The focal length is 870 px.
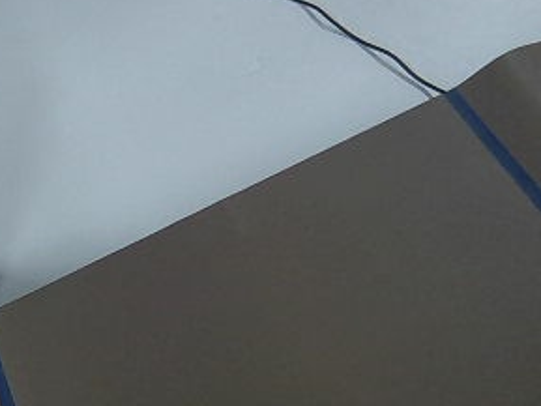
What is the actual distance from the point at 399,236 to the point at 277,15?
36.4 cm

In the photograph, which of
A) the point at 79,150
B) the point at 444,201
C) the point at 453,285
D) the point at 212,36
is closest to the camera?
the point at 453,285

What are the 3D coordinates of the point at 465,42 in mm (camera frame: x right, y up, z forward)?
(179, 149, 867)

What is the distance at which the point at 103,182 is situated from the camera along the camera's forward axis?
830mm

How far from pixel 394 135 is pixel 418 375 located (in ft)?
0.643

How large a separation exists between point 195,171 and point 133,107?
0.109 m

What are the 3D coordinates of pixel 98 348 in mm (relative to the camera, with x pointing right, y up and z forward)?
(-124, -106, 618)

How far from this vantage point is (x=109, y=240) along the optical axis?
79.1 centimetres

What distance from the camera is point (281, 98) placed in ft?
2.817

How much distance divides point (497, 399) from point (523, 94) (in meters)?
0.245

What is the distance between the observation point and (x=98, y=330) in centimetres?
62.6

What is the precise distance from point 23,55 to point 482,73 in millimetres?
493

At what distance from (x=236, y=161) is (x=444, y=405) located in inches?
13.28

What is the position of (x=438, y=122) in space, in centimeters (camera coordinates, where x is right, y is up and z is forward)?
(12.5, 5.9, 68.9)

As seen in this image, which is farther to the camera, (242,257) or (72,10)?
(72,10)

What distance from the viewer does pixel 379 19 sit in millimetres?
898

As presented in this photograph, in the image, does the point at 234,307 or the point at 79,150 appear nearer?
the point at 234,307

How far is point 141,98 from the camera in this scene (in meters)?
0.885

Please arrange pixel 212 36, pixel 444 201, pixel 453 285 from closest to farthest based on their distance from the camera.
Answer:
pixel 453 285 < pixel 444 201 < pixel 212 36

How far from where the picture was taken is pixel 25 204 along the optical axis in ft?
2.718

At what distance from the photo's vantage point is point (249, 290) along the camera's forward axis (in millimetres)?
630

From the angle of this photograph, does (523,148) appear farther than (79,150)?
No

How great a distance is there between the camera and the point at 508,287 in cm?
60.6
